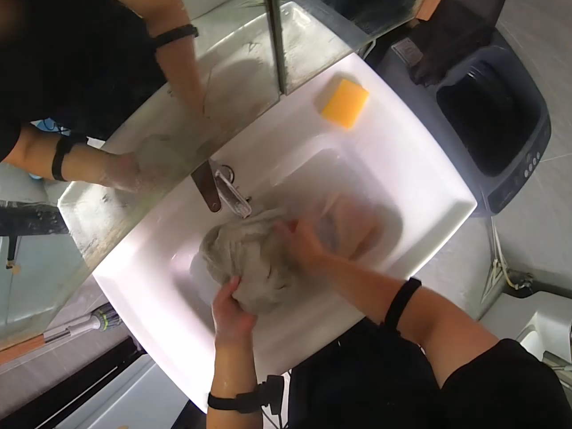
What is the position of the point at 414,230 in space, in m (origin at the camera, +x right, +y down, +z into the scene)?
(0.278, 0.034, 0.543)

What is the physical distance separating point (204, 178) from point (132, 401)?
2.924ft

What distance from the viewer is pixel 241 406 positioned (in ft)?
1.138

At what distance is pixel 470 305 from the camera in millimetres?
1385

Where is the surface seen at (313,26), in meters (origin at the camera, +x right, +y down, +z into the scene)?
(0.073, -0.450, 0.541)

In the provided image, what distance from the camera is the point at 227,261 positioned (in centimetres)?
41.1

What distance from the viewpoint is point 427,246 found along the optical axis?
531 millimetres

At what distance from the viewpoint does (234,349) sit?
38.7cm

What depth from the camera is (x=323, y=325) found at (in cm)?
54.6

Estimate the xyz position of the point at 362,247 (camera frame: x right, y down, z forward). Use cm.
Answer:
(17.8, 7.6, 61.1)

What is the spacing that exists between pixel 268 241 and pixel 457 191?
1.448 ft

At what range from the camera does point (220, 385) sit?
364 mm

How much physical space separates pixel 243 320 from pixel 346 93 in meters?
0.492

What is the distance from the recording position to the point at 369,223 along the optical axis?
1.965ft

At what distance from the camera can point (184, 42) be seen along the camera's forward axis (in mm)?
412
